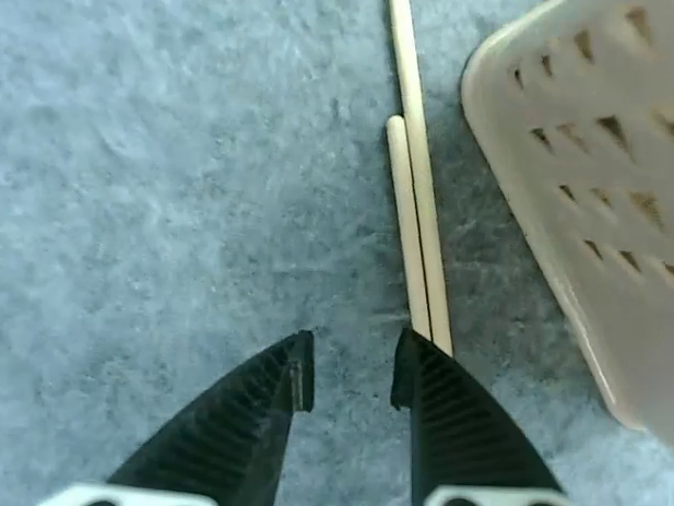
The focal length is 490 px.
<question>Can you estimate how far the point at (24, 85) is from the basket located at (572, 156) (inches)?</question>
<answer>6 inches</answer>
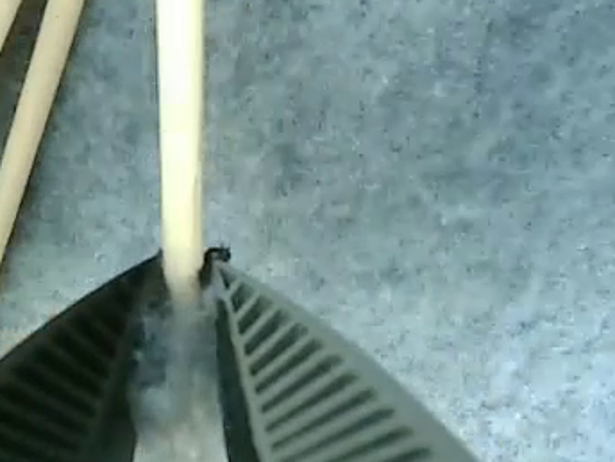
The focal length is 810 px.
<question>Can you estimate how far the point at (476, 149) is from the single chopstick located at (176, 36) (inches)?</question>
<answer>3 inches</answer>
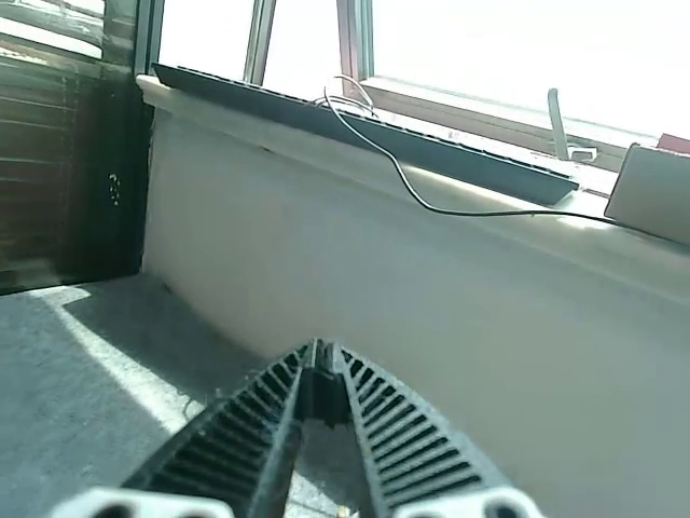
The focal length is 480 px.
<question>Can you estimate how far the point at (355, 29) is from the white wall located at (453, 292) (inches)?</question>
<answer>23 inches</answer>
